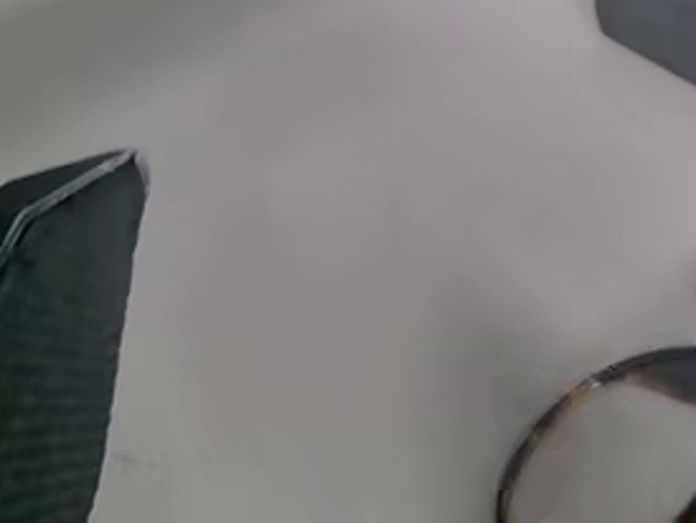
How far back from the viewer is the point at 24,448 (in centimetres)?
7.3

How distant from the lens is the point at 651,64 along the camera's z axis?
0.285 metres

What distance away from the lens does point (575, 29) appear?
0.987 ft

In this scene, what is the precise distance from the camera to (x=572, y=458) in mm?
201

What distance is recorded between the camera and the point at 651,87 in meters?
0.277

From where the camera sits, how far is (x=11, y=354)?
7.1 cm

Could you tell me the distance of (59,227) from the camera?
80mm

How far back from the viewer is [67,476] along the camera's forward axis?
0.081 m
